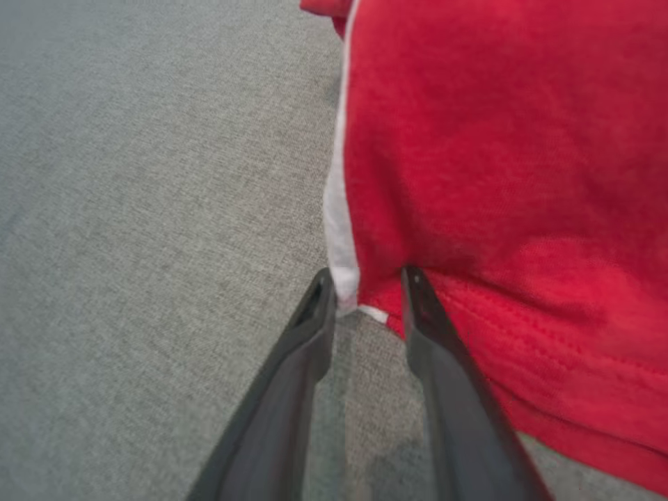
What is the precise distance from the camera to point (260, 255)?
0.417 feet

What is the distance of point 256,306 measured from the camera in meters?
0.123

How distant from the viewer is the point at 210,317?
4.97 inches

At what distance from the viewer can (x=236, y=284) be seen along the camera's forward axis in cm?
12.8

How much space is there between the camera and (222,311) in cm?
12.6

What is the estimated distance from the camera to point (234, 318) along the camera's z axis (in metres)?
0.124

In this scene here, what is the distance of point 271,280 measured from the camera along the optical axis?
12.5cm

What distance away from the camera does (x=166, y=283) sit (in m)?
0.134

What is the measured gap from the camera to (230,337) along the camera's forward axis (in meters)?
0.122
